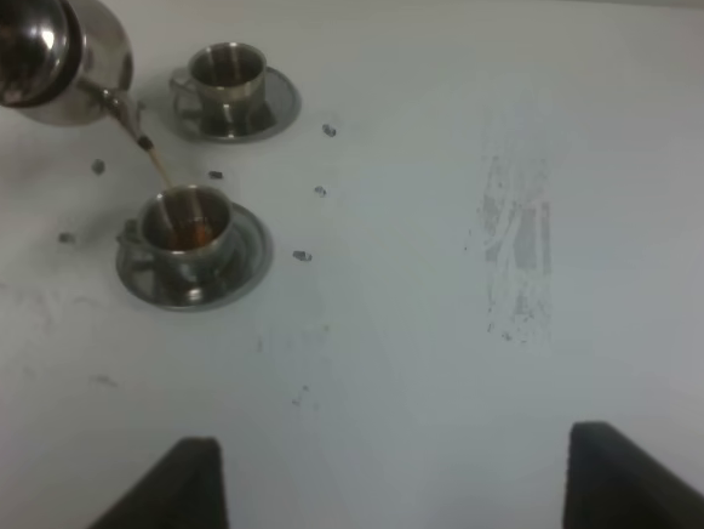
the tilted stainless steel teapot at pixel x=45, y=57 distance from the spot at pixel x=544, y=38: 0.441 meters.
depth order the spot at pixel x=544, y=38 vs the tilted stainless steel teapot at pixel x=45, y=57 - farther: The spot at pixel x=544, y=38.
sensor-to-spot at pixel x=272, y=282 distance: 0.466 meters.
